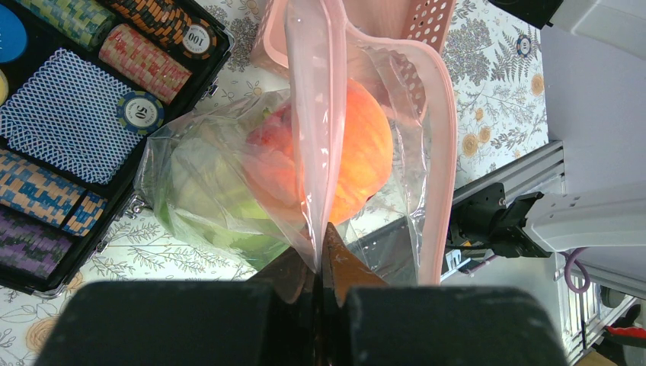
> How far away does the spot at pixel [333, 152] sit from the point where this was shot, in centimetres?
11.2 cm
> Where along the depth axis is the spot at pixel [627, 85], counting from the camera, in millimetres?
565 mm
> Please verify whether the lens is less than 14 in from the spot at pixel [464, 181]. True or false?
False
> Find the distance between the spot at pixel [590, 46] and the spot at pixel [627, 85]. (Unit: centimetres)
9.2 cm
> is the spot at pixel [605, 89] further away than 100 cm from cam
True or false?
False
